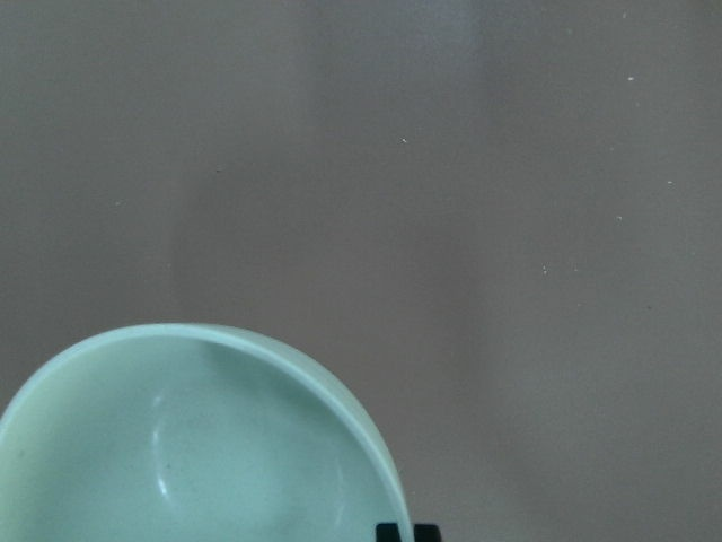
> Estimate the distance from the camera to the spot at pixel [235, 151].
0.347 m
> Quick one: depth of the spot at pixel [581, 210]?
0.313 m
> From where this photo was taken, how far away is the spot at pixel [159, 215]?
0.358 m
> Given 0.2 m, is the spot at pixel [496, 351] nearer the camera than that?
No
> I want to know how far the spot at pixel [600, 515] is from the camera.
0.320 m
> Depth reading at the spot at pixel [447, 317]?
0.329 m
